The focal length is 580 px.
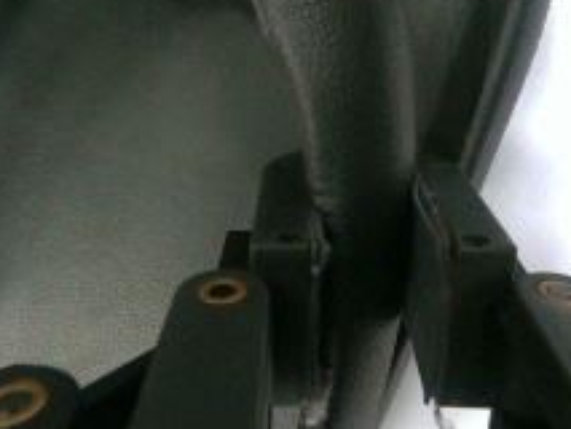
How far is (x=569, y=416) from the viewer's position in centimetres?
5.7

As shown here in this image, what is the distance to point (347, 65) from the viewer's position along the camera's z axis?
0.263 ft

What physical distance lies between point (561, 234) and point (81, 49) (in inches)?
4.59

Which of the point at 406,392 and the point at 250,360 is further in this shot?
the point at 406,392

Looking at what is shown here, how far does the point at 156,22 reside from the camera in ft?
0.357

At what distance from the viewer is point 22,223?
0.124m

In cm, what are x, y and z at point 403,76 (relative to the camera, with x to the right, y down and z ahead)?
(1.7, -2.0, 8.5)

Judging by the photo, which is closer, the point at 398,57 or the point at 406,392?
the point at 398,57

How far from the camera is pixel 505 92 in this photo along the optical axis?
3.79 inches

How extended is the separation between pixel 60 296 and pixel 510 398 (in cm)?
9.2

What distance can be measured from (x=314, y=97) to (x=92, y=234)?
64 millimetres

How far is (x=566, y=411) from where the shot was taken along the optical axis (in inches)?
2.27

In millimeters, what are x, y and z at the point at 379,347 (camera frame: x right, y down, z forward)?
(15, 21, 96)

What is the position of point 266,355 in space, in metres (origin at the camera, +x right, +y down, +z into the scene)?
(-0.002, 0.015, 0.066)

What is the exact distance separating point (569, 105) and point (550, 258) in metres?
0.037

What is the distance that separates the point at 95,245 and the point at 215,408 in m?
0.075

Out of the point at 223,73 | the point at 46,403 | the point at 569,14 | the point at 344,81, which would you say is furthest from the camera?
the point at 569,14

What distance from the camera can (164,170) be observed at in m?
0.118

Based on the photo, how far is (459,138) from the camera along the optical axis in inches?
3.86

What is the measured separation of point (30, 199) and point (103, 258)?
20 mm

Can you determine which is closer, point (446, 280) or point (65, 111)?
point (446, 280)

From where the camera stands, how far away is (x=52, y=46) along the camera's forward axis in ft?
0.372

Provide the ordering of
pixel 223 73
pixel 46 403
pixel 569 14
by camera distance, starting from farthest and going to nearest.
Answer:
1. pixel 569 14
2. pixel 223 73
3. pixel 46 403
